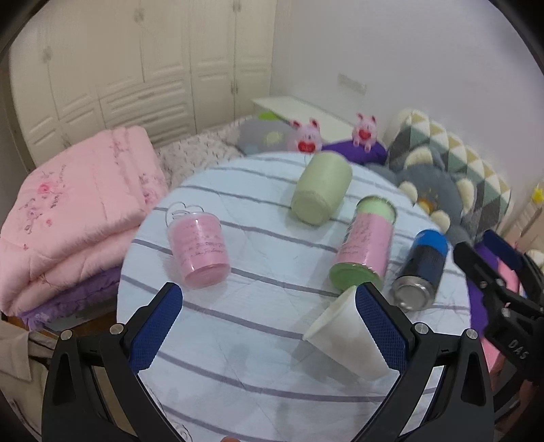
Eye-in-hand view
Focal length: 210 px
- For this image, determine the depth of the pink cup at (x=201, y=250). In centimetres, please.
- Roughly 20.5 centimetres.
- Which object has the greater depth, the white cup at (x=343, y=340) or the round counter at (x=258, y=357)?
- The round counter.
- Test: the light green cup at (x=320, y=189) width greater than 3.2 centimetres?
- Yes.
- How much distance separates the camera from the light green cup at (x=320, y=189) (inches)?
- Roughly 10.7 inches.
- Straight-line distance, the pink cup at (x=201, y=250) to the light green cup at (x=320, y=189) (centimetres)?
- Roughly 17.0 centimetres.
